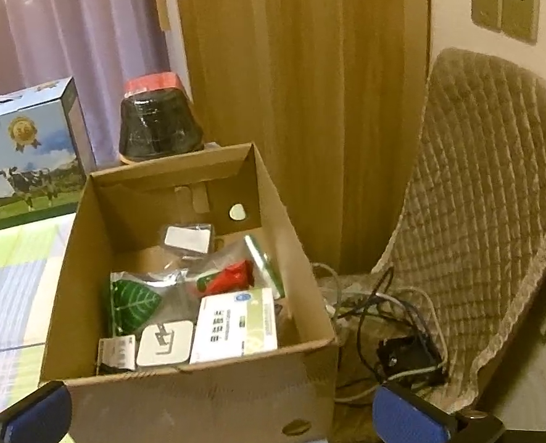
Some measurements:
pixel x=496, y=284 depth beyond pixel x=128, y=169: 13.2 cm
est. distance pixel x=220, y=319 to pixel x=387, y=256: 68.6 cm
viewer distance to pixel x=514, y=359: 73.6 cm
